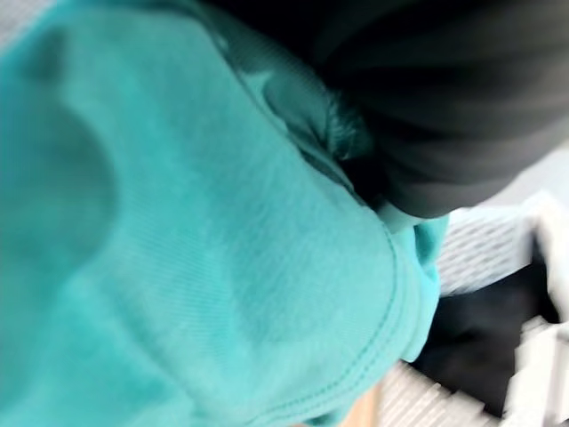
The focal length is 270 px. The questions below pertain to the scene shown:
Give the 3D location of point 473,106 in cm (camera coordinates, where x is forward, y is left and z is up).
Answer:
(5.6, -3.8, 2.4)

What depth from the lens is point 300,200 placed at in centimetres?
6.3

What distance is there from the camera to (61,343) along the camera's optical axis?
2.06 inches

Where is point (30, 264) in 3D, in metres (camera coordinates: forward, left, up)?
(0.050, 0.049, -0.008)

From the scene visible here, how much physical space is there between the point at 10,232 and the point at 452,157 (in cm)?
9.5

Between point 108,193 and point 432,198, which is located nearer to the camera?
point 108,193

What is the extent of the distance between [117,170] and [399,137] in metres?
0.06

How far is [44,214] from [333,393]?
8.5cm

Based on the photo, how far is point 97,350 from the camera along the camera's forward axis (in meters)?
0.06

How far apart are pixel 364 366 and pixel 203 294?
0.06 meters

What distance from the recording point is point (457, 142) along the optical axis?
64 mm

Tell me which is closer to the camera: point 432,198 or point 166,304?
point 166,304

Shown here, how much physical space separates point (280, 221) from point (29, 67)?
57 millimetres

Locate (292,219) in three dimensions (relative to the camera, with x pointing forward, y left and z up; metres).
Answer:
(0.063, 0.000, 0.001)

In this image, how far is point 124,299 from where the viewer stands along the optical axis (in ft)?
0.18

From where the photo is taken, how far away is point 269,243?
0.205 feet

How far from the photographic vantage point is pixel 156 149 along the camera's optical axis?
56mm

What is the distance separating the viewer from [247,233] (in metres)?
0.06

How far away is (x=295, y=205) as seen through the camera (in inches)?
2.49
